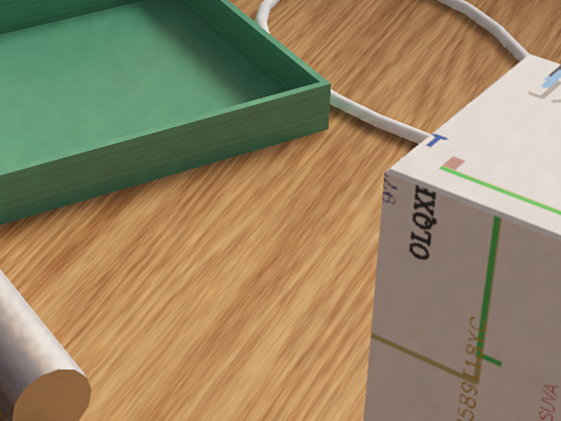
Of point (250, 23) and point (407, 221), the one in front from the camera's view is point (407, 221).
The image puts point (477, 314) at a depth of 30.5 cm.
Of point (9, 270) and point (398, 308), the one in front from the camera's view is point (398, 308).
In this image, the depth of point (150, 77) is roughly 66.5 cm.
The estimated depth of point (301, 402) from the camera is 50.0 cm.
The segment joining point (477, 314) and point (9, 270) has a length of 28.2 cm.
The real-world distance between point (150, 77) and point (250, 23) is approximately 4.9 cm.
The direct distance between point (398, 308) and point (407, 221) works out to 2.1 cm.
